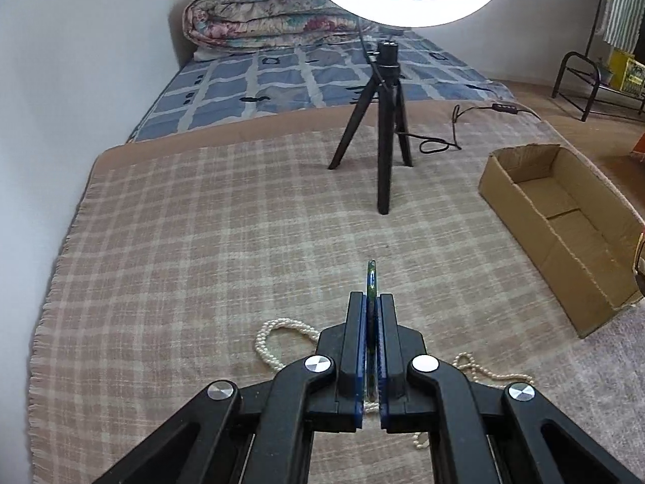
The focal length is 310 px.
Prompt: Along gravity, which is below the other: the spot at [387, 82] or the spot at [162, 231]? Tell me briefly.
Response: It's the spot at [162, 231].

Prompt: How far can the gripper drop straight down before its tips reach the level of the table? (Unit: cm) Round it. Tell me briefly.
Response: I'd estimate 15 cm.

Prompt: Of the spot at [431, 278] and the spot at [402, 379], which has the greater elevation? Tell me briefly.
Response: The spot at [402, 379] is higher.

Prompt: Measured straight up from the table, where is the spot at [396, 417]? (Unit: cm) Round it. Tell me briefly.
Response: It's 19 cm up.

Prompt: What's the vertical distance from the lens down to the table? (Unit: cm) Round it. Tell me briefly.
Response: The camera is at 27 cm.

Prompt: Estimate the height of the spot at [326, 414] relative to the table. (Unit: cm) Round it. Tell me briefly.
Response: It's 19 cm up.

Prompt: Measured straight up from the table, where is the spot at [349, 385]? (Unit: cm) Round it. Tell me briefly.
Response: Its height is 19 cm.

